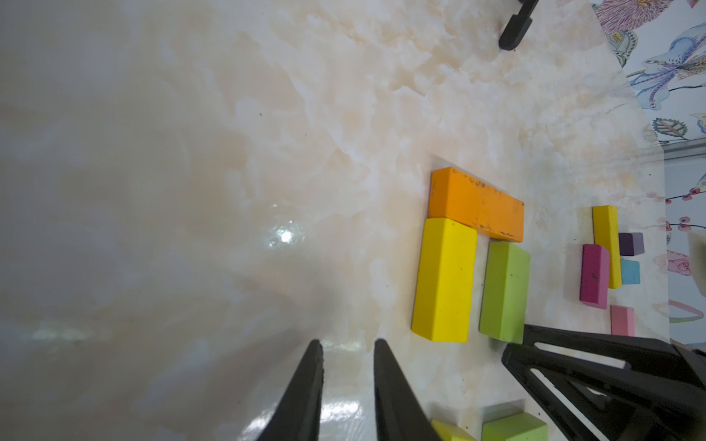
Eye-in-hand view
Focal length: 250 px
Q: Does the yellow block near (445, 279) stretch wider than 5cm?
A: Nope.
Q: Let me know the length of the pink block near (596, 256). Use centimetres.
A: 6.2cm.
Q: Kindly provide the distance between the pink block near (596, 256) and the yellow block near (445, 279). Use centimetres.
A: 25.5cm.
